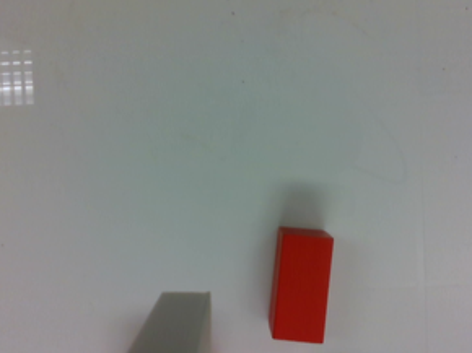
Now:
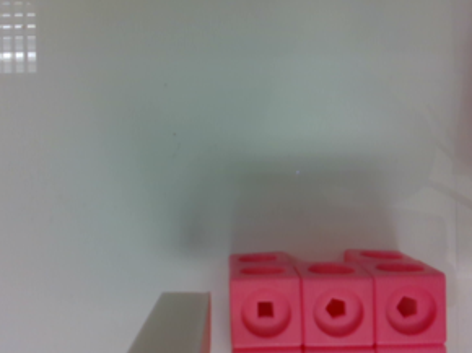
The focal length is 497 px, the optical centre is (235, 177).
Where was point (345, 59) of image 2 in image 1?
[186, 259]
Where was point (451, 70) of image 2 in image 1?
[246, 265]
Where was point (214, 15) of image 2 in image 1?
[110, 236]
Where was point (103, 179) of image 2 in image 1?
[50, 330]
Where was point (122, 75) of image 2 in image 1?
[59, 271]
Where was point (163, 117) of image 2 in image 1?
[83, 294]
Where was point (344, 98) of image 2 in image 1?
[186, 281]
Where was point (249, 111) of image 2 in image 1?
[132, 289]
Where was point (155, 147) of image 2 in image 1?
[79, 311]
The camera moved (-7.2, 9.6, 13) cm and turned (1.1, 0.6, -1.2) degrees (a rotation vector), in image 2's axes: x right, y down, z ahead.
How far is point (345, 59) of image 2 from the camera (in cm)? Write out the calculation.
Same point in image 1: (186, 259)
Lens distortion: small
With the camera's turn undone = (186, 259) rotated by (-1.1, -0.6, 1.2) degrees = (179, 268)
Shift in y = 268 - 59 = 209 px
Pixels from centre = 268 - 177 = 91 px
Depth = (focal length * move down - pixels from centre * move ahead) / shift = (497 * 9.6 - 91 * 13) / 209 = (4771.2 - 1183) / 209 = 3588.2 / 209 = 17.2 cm
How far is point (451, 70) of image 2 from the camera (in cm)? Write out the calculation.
Same point in image 1: (246, 265)
Lens distortion: small
With the camera's turn undone = (246, 265) rotated by (-1.1, -0.6, 1.2) degrees = (239, 275)
Shift in x = 239 - 451 = -212 px
Pixels from centre = 239 - 235 = 4 px
Depth = (focal length * move right - pixels from centre * move ahead) / shift = (497 * (-7.2) - 4 * 13) / (-212) = (-3578.4 - 52) / (-212) = -3630.4 / (-212) = 17.1 cm
